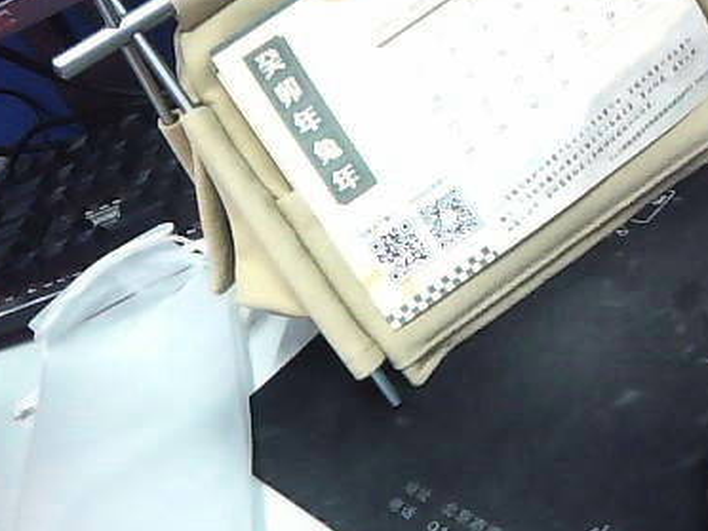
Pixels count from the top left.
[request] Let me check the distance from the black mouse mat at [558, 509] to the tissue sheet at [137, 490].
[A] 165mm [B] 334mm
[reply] [A]
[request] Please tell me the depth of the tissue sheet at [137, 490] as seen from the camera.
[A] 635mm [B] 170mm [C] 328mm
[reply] [C]
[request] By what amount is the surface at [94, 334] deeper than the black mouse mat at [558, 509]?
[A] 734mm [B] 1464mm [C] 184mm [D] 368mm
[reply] [C]
